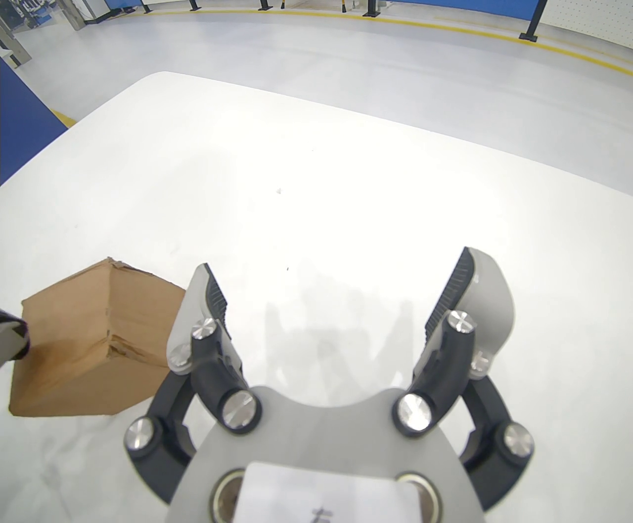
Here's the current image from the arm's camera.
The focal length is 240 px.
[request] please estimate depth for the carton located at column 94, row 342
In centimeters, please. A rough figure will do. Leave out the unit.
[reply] 13
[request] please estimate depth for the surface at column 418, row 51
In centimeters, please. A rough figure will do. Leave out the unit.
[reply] 187
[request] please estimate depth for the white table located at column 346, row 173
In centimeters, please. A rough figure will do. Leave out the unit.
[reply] 30
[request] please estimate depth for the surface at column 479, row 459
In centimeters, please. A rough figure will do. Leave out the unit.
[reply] 6
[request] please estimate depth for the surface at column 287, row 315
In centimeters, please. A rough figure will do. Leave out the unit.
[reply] 21
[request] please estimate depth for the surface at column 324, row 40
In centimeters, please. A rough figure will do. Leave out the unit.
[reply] 216
